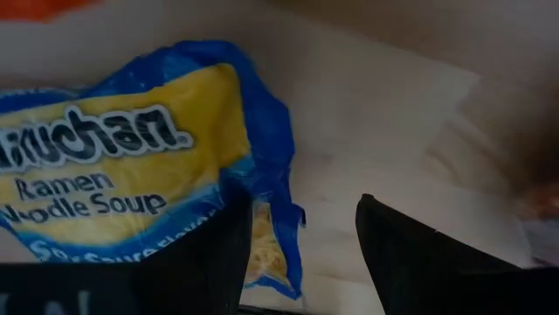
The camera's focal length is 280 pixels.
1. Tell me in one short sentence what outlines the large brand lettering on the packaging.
The large brand lettering has a white outline.
2. Compute the distance between the fingertips and the blue-and-yellow packet at (261,189). I need it in cm.
2.1cm.
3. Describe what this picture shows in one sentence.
A blue and yellow packet of Maruchan ramen noodle soup lies on a pale surface near two dark gripper fingers, with blurry orange and brown areas at the edges of the view.
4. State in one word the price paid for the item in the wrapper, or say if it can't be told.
Unknown
